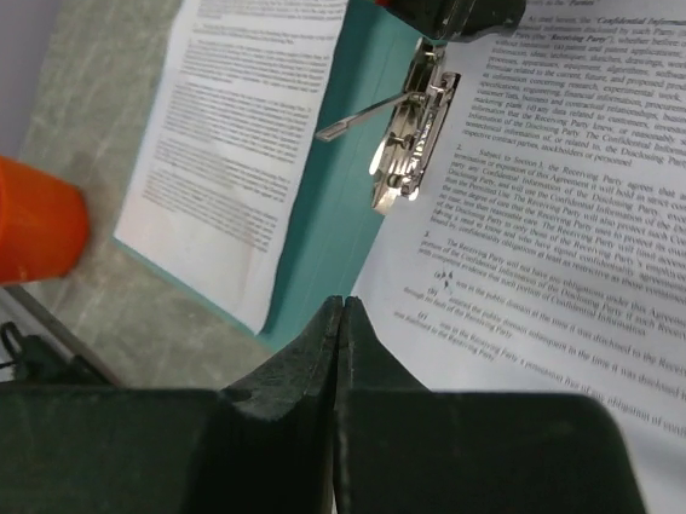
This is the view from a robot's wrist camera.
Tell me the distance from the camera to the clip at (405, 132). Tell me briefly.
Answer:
The depth is 25.9 centimeters.
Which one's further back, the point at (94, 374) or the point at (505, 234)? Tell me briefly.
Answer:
The point at (94, 374) is deeper.
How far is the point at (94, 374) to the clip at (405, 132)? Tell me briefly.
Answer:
Around 34.1 centimeters, point to point.
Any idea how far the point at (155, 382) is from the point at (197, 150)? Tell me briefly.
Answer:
Estimated: 18.2 centimeters.
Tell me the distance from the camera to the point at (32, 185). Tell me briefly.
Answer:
42.3 centimeters from the camera.
